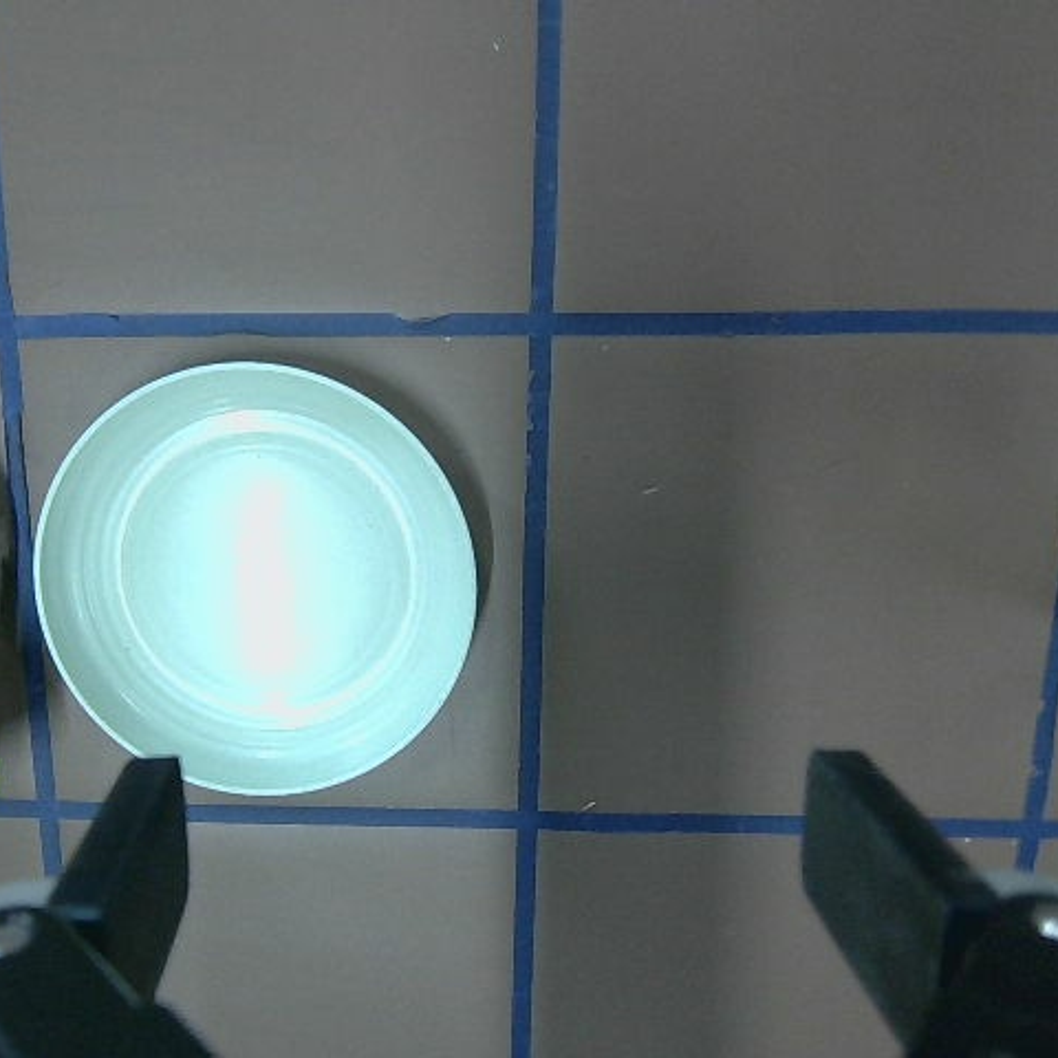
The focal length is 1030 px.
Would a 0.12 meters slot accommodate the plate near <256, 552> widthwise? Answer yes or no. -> No.
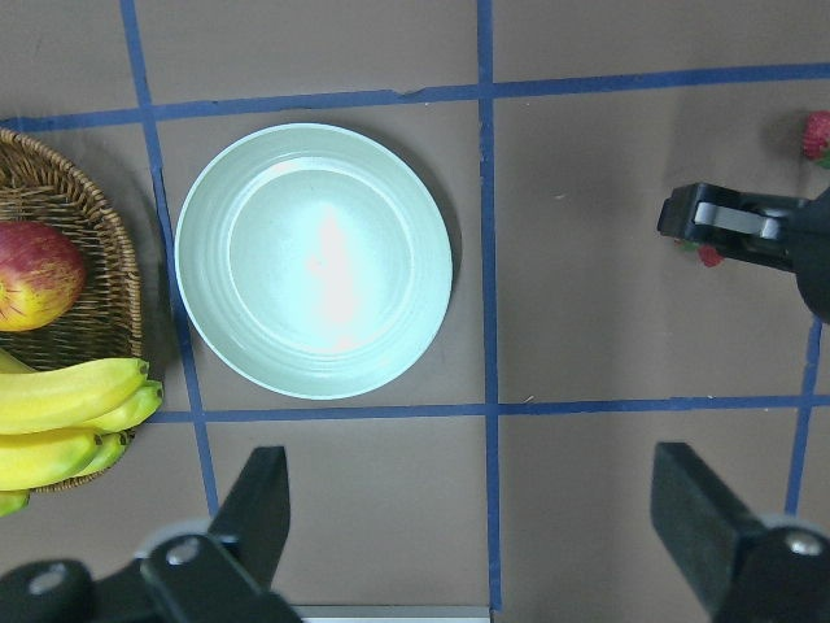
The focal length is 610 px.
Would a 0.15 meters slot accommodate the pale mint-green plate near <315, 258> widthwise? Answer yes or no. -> No.
